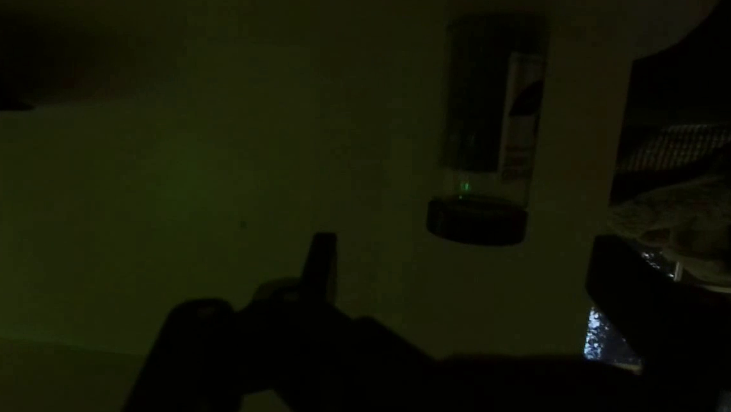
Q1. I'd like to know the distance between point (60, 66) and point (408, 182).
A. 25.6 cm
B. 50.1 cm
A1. A

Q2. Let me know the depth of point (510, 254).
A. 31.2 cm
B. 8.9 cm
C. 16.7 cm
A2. A

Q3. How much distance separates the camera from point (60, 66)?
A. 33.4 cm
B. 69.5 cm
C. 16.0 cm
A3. A

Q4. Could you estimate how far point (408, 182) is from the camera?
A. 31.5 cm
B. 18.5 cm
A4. A

